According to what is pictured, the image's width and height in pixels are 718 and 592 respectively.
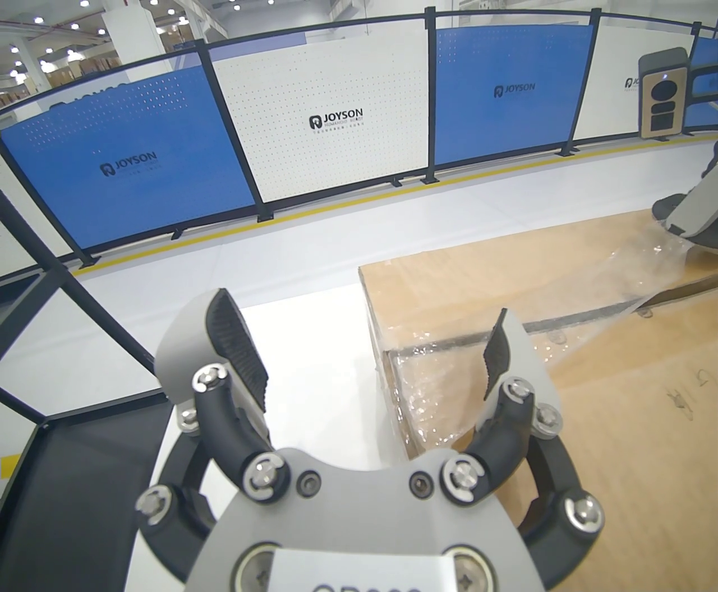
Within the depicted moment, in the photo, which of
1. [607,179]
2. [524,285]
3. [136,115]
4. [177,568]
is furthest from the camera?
[607,179]

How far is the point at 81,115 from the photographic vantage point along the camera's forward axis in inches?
58.37

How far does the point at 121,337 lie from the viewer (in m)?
0.471

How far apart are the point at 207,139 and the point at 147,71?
47.8 centimetres

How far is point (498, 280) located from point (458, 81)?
246.5 cm

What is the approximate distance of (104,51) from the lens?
1.746 metres

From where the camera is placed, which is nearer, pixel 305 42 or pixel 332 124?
pixel 305 42

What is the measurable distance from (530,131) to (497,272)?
287.9 centimetres

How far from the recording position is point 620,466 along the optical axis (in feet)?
0.327

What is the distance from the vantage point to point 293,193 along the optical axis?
2.182 m

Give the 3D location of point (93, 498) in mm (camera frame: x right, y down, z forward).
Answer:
(-501, 374, 446)

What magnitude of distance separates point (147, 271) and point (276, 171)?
3.848 feet

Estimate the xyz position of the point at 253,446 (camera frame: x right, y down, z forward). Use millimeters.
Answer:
(-27, 37, 64)

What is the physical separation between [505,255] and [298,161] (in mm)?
2178

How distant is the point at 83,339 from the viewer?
1.343 m

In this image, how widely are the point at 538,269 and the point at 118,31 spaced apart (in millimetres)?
2954

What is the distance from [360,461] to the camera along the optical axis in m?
0.273

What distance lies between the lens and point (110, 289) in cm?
168.7

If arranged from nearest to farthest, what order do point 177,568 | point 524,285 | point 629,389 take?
1. point 177,568
2. point 629,389
3. point 524,285

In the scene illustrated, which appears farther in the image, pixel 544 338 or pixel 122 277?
pixel 122 277

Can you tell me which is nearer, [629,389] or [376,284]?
[629,389]

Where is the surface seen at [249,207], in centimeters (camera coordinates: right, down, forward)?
(-90.7, -71.5, 211.1)

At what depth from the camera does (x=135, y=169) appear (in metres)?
1.740
